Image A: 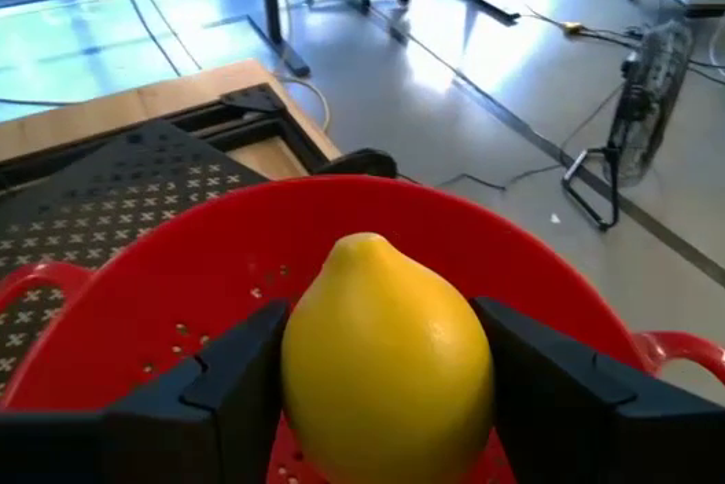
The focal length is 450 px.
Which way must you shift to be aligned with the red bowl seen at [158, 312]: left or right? left
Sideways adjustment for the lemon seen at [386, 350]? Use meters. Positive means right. -0.003
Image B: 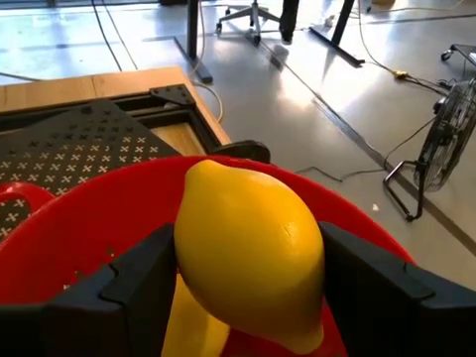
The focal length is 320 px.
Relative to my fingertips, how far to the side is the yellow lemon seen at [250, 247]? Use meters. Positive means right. -0.003
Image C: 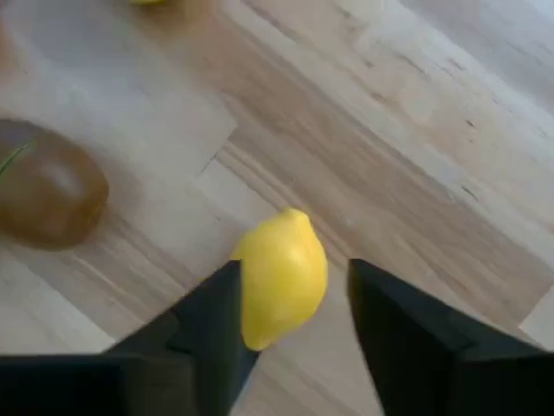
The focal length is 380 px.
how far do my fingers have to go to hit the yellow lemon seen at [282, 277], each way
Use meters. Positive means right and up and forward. (-0.004, -0.022, 0.034)
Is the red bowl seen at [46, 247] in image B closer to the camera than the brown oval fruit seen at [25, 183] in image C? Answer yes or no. yes
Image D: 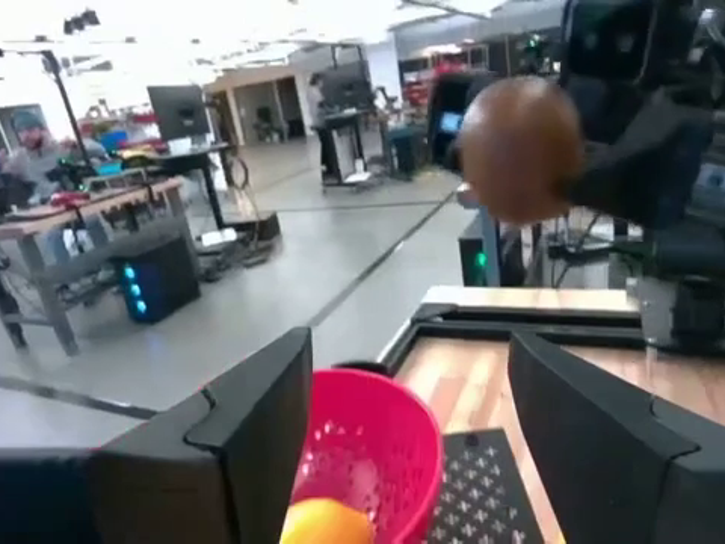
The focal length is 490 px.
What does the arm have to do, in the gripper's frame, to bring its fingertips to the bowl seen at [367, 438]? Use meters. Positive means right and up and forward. (-0.012, -0.131, 0.138)
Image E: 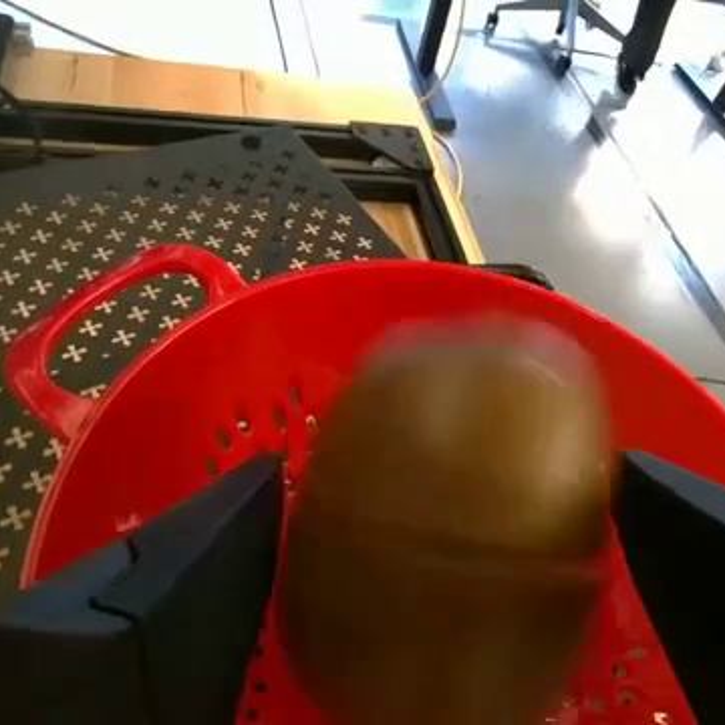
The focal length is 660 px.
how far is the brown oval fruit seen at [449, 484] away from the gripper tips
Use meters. 0.031
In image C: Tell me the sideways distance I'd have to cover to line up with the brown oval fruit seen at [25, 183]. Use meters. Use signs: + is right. -0.107
